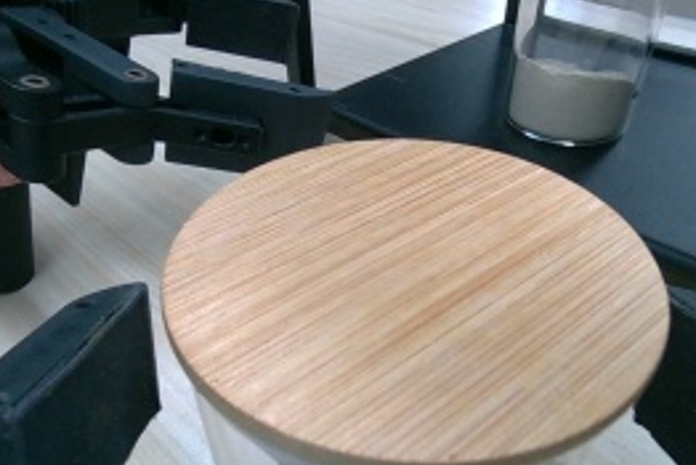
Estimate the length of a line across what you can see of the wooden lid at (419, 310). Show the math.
Actual size ≈ 6.2 cm
Edges: (166, 310), (668, 310)
Size in pixels = 668 - 166 = 502 px
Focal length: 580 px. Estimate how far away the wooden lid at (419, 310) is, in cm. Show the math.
Depth = focal length * actual size / size in pixels = 580 * 6.2 / 502 = 7.2 cm
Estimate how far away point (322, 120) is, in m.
0.147
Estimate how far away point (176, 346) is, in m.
0.068
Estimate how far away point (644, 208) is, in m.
0.226
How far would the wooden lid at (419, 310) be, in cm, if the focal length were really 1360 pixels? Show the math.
Depth = focal length * actual size / size in pixels = 1360 * 6.2 / 502 = 16.8 cm
